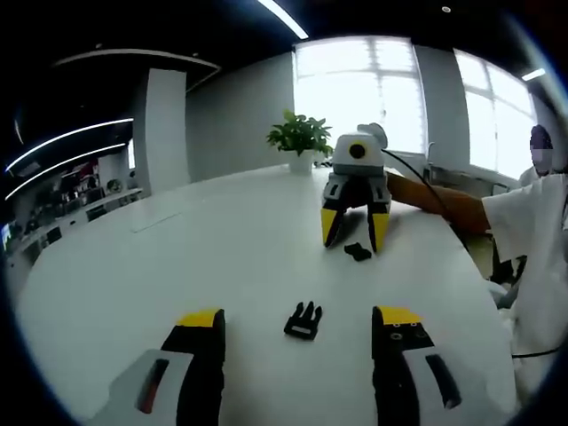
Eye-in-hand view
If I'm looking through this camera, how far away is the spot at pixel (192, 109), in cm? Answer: 264.9 centimetres
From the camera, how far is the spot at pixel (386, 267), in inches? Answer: 6.7 inches
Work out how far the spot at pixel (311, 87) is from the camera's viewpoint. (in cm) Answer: 207.7 centimetres
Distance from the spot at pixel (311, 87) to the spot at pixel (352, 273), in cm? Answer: 269.8 centimetres
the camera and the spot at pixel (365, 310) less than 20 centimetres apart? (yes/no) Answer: yes
